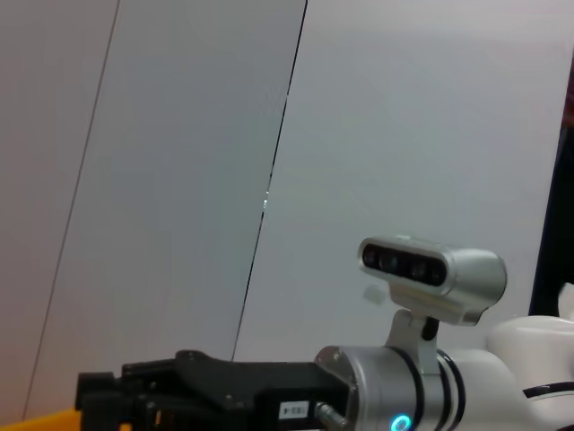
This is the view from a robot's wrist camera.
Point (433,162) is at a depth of 797 mm.
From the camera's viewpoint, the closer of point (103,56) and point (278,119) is point (103,56).
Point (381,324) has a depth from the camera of 794 mm.
